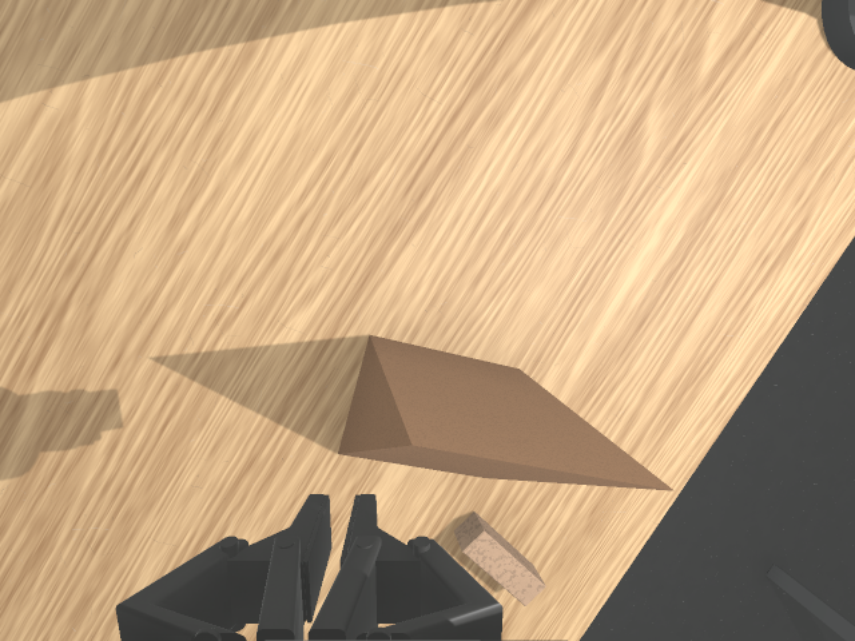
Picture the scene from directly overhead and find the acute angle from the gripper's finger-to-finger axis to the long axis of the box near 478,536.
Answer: 47°
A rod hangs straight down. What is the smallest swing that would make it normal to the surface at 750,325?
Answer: 0°
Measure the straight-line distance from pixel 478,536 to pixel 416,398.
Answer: 0.165 meters
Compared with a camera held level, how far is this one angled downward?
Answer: 73°
